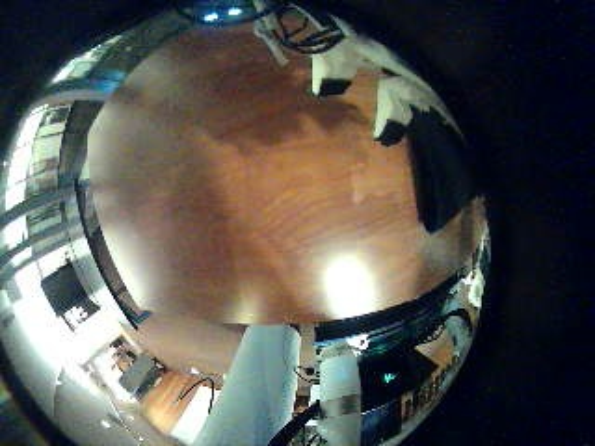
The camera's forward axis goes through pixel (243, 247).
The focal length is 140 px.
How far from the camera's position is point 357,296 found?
0.452 feet

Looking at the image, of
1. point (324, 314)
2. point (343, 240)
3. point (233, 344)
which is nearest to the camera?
point (343, 240)

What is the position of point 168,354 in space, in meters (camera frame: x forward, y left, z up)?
(2.713, 1.880, -2.725)

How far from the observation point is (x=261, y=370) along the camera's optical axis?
0.664 m

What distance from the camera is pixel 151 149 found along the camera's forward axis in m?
0.150

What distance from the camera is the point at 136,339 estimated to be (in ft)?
11.222

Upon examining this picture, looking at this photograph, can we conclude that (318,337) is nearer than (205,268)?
No

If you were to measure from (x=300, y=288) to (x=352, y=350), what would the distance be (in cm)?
26.2

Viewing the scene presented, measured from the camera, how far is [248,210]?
5.69 inches

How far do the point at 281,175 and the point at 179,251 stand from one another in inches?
6.63

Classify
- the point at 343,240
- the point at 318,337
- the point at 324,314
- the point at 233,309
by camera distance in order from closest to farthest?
the point at 343,240 → the point at 324,314 → the point at 233,309 → the point at 318,337

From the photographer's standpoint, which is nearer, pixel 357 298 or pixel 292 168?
pixel 292 168

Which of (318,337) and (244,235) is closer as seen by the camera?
(244,235)

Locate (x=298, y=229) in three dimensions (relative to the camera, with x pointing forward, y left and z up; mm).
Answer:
(136, -57, 18)

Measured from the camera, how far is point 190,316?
252 mm

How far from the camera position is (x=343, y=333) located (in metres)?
0.232

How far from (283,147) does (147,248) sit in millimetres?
252

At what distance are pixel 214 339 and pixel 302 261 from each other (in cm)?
195.5

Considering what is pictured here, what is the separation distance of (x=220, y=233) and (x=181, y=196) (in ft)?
0.231

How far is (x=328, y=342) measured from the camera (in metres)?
0.233

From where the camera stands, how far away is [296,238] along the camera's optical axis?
14.0cm

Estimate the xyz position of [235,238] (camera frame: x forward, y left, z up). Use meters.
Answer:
(0.161, 0.008, 0.010)

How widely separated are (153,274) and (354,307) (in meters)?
0.337
